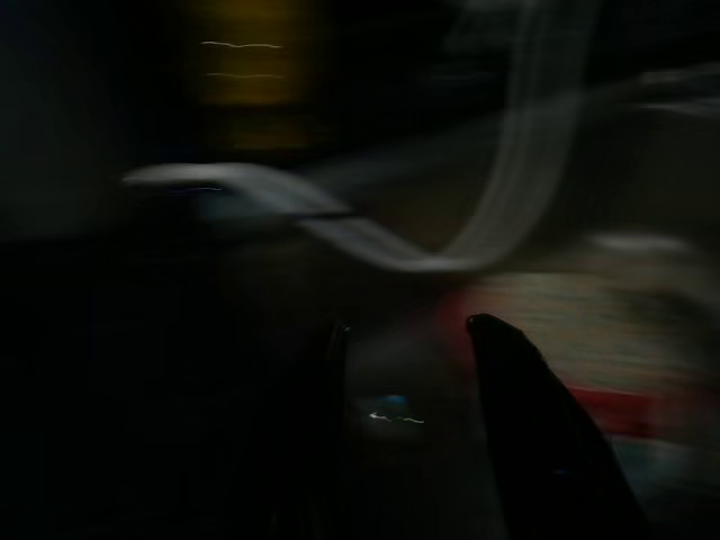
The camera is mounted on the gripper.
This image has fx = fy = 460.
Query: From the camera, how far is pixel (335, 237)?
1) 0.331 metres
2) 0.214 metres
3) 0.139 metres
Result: 1
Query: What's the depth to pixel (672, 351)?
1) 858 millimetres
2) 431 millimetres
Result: 2
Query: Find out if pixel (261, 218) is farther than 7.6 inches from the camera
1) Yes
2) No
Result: 1
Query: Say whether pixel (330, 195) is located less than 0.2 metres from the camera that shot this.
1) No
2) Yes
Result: 1
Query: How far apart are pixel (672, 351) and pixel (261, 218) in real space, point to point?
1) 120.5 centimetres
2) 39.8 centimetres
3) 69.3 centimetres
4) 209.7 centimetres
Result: 2
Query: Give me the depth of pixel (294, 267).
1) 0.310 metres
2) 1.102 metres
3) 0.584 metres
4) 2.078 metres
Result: 1
